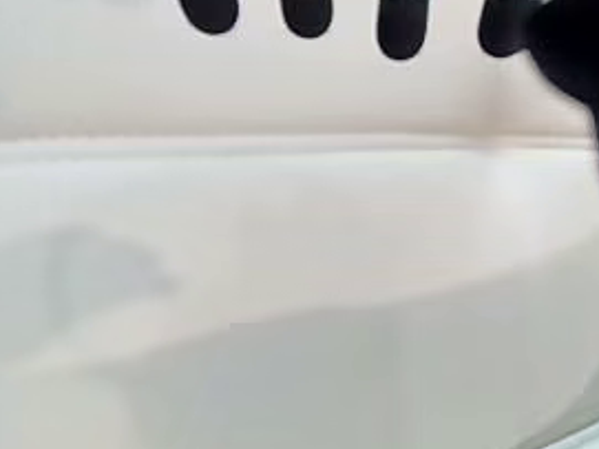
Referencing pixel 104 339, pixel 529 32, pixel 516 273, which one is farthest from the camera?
pixel 516 273

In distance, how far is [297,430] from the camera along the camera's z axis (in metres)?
0.301

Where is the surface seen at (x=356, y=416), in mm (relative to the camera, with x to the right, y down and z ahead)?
(28, 88, 317)

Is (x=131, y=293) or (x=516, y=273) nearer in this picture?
(x=131, y=293)

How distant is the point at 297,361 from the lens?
0.302m

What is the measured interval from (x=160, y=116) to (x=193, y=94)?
17mm

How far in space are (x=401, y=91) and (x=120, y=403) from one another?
19.4 centimetres

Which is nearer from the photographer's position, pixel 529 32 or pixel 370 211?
pixel 529 32

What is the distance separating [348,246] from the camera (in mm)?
318

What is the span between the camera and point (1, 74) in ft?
0.855

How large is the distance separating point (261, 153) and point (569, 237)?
224mm

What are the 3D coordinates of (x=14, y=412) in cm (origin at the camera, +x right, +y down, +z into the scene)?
(-9.9, 6.5, 26.0)

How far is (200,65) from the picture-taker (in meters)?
0.284

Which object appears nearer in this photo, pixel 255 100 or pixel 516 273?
pixel 255 100

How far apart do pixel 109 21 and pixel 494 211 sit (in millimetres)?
226

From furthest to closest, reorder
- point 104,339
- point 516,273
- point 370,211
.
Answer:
point 516,273 > point 370,211 > point 104,339

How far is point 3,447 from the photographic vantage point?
0.260 metres

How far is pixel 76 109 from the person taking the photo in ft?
0.869

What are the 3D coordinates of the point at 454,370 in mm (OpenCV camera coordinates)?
(82, 76, 350)

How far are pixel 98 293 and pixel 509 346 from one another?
226mm

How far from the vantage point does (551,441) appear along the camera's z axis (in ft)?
1.286

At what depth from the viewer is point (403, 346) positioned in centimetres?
33.3

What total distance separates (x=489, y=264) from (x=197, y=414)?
0.180 meters
